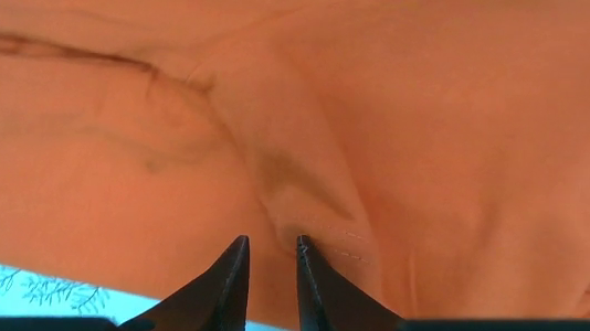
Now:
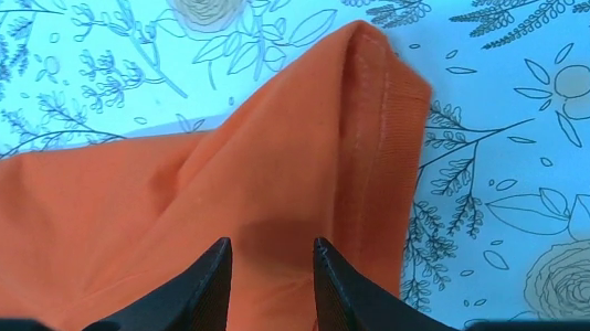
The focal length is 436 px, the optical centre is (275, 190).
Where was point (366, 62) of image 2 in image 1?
out of view
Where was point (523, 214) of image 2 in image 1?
out of view
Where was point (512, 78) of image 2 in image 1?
out of view
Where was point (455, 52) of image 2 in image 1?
out of view
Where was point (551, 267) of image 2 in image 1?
out of view
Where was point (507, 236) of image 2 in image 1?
out of view
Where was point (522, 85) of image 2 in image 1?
out of view
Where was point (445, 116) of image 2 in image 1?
out of view
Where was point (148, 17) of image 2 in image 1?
out of view
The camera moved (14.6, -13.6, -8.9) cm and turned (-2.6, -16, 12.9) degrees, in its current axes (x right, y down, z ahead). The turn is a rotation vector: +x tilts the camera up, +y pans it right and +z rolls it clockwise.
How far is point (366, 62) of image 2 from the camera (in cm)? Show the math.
In image 1: out of view, so can't triangulate
Depth by eye ≈ 14.5 cm
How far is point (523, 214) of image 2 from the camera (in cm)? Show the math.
In image 1: out of view, so can't triangulate
Depth by eye ≈ 14.9 cm
